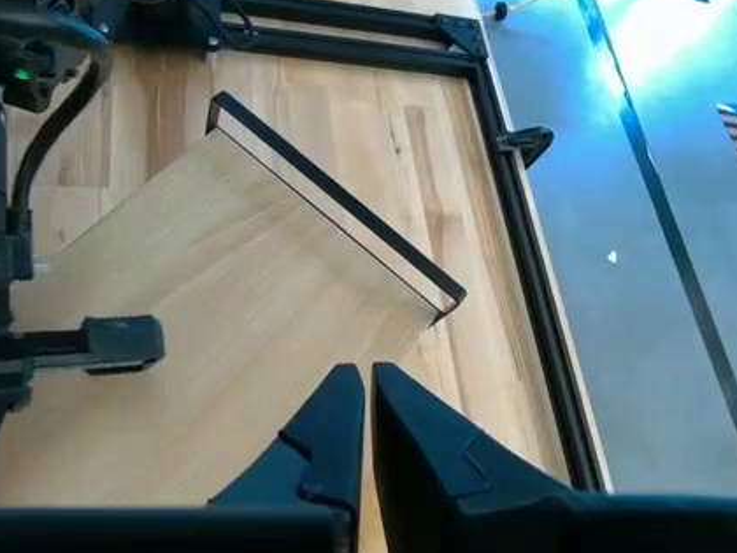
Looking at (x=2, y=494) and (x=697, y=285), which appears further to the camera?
(x=697, y=285)

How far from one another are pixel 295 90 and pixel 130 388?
0.414 metres

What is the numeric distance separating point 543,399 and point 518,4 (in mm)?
2133

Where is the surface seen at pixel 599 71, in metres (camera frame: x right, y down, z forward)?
(0.874, -0.784, 2.287)

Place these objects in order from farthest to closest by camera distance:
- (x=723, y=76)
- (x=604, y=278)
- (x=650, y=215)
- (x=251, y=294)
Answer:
(x=723, y=76) > (x=650, y=215) > (x=604, y=278) > (x=251, y=294)

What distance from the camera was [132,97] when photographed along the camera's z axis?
540mm

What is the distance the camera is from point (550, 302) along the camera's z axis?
0.595m

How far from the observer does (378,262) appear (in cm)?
38.5

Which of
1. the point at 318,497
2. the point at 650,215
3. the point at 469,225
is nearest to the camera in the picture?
the point at 318,497

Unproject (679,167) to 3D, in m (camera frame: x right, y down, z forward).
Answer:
(1.124, -0.394, 2.194)

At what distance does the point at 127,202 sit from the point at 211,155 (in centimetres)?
6.6

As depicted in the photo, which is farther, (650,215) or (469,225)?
(650,215)

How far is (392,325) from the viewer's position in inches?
14.52

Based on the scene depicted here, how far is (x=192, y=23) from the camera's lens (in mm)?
565

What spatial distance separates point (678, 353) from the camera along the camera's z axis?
1819 mm

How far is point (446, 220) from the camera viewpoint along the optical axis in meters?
0.611

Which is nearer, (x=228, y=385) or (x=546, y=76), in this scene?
(x=228, y=385)

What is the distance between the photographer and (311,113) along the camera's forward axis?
1.995ft

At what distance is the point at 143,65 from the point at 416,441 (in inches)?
23.14

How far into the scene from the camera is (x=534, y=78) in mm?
2145

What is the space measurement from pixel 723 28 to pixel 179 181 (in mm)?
3057

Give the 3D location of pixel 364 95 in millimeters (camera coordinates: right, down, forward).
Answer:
(-6, -202, 645)

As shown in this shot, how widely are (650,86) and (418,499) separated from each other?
2630mm
